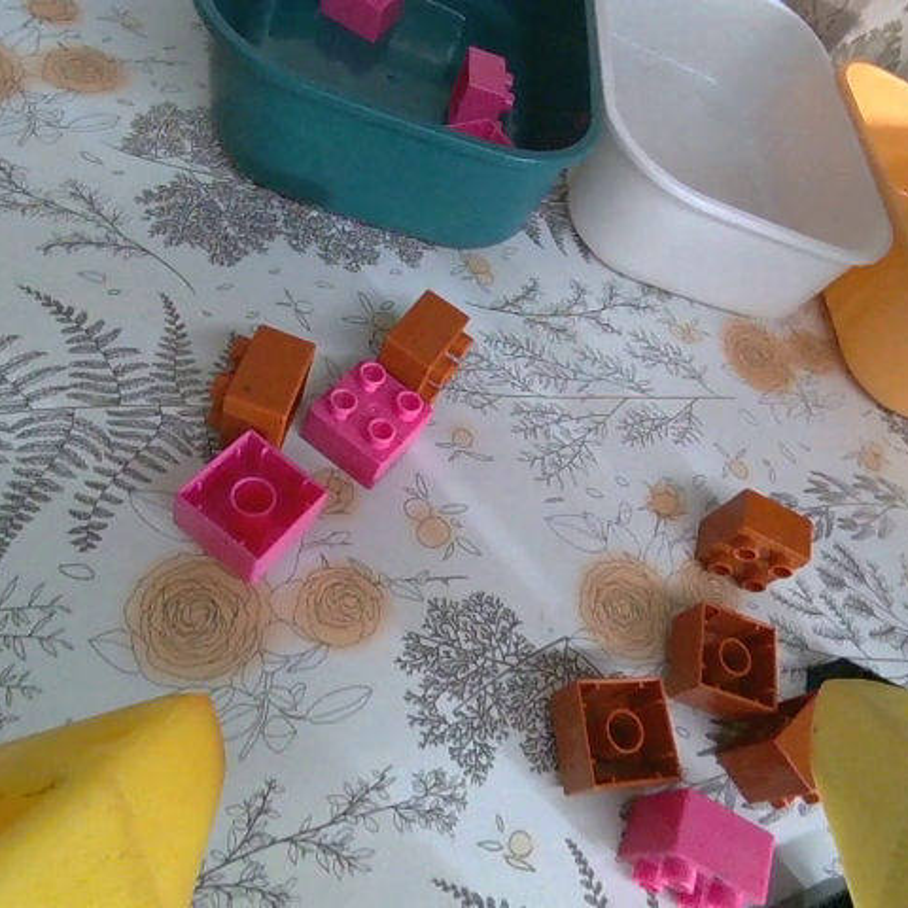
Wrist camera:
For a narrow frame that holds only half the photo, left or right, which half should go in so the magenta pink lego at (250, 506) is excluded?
right
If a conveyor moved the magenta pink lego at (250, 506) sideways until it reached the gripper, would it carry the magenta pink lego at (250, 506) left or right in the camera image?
right
